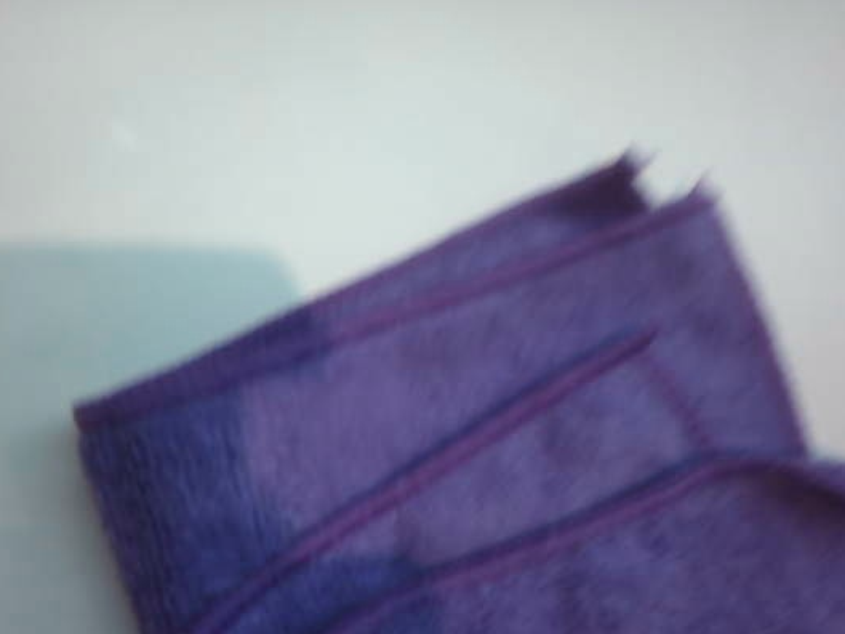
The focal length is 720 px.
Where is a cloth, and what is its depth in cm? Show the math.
Pixel: (503, 479)
Endpoints: (82, 461), (820, 461)
Size in the image = 820 − 82 = 738 px
True size ≈ 16.1 cm
Distance from the camera = focal length × true size / size in the image = 720 × 16.1 / 738 = 15.7 cm
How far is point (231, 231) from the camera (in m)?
0.151
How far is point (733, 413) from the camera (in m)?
0.171
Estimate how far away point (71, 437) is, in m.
0.141
